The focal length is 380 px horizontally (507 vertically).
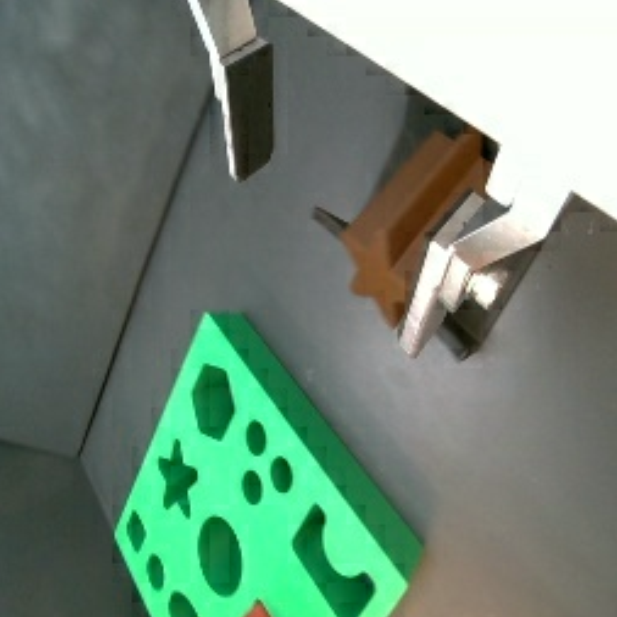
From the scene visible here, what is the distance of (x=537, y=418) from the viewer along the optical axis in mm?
260

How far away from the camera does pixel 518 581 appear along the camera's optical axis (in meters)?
0.263

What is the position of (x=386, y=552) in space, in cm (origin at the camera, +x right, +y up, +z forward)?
(5.4, -12.6, 26.3)

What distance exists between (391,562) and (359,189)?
217mm

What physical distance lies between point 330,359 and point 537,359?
0.157 metres

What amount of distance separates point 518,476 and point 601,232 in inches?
5.18

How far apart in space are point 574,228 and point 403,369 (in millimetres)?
135

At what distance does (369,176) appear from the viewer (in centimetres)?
32.2

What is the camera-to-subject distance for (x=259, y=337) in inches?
14.66

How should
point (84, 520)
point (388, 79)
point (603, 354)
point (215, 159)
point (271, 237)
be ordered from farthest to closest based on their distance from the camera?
point (84, 520) > point (215, 159) > point (271, 237) > point (388, 79) > point (603, 354)

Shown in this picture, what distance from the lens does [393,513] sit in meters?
0.302

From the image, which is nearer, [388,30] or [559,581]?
[388,30]

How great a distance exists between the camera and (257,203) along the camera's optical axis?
0.380 meters

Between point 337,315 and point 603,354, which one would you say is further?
point 337,315

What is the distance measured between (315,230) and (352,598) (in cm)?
23.1

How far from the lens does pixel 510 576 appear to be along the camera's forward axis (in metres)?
0.266

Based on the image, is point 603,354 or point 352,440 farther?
point 352,440

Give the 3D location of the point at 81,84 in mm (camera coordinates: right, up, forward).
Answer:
(-229, 170, 378)

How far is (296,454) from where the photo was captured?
295 mm

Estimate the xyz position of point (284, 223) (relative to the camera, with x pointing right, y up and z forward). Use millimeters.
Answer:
(-23, 61, 363)

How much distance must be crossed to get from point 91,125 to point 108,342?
0.648 feet

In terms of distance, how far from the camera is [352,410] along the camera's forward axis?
326mm

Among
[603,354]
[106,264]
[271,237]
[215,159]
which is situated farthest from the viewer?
[106,264]
